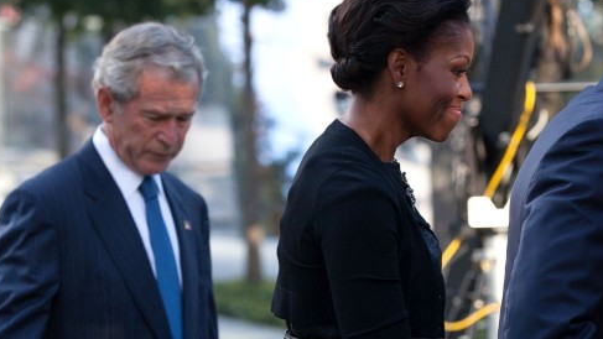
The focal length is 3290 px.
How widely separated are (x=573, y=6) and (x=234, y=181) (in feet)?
93.9

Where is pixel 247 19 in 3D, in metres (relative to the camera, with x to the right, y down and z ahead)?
(-0.57, -1.58, 34.64)

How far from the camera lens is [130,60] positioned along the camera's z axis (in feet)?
27.9

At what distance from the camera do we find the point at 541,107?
17.0 metres

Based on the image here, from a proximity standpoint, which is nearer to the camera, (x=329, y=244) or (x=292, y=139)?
(x=329, y=244)

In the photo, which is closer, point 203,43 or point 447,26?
point 447,26

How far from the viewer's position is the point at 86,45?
5039cm

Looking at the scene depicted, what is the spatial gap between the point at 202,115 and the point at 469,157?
108 ft

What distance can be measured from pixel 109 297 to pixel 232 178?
131 ft

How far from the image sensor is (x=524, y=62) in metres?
15.0

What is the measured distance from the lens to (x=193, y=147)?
1901 inches

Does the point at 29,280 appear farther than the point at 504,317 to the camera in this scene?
Yes

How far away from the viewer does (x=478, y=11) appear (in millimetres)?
18061

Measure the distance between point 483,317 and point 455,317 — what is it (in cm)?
76

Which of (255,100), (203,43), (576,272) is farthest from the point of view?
(203,43)

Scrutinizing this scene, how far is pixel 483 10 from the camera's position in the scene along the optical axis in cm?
1712

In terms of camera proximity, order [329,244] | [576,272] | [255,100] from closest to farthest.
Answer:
1. [576,272]
2. [329,244]
3. [255,100]

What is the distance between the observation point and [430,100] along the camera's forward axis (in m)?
6.64

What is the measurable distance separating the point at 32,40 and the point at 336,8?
45704mm

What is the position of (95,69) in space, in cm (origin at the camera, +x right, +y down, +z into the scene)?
(-56, -27, 897)

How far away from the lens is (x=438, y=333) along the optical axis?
707 centimetres

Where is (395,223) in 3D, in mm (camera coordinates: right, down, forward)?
(188, 107, 6560)

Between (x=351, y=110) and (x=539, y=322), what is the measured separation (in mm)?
1396
